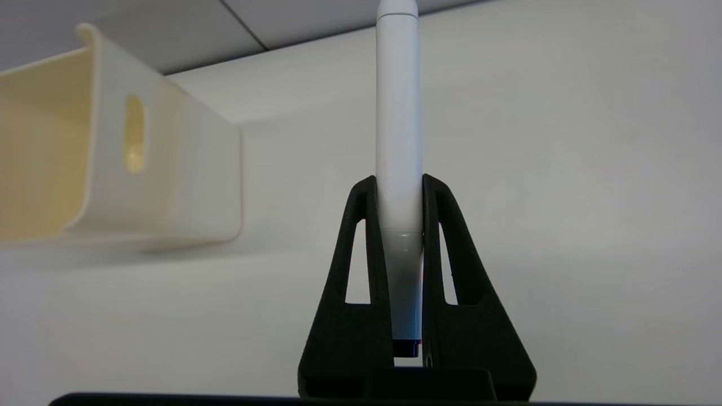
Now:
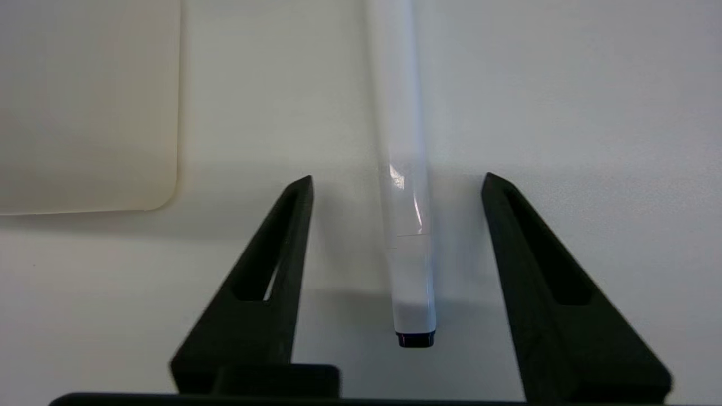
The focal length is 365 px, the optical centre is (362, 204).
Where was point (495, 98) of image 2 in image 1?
[422, 167]
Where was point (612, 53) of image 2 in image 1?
[485, 134]
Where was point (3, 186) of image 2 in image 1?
[140, 252]
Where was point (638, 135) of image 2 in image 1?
[506, 179]
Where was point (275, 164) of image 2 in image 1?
[299, 220]
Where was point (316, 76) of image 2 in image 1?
[319, 167]
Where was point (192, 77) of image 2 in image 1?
[247, 176]
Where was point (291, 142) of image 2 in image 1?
[307, 207]
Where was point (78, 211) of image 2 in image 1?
[184, 262]
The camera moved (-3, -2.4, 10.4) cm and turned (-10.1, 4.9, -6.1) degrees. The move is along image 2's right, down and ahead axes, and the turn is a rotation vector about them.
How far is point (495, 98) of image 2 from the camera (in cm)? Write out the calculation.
In image 1: (422, 167)
Lens distortion: small
With the camera's turn undone = (422, 167) rotated by (10.1, -4.9, 6.1) degrees = (399, 106)
Disparity in x = 399 - 495 = -96 px
Pixels from centre = 399 - 362 = 37 px
Depth = (focal length × move right - pixels from centre × move ahead) / disparity = (365 × (-3) - 37 × 10.4) / (-96) = (-1095 - 384.8) / (-96) = -1479.8 / (-96) = 15.4 cm
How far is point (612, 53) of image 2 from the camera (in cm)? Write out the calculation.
In image 1: (485, 134)
Lens distortion: small
With the camera's turn undone = (485, 134) rotated by (10.1, -4.9, 6.1) degrees = (466, 80)
Disparity in x = 466 - 612 = -146 px
Pixels from centre = 466 - 362 = 104 px
Depth = (focal length × move right - pixels from centre × move ahead) / disparity = (365 × (-3) - 104 × 10.4) / (-146) = (-1095 - 1081.6) / (-146) = -2176.6 / (-146) = 14.9 cm
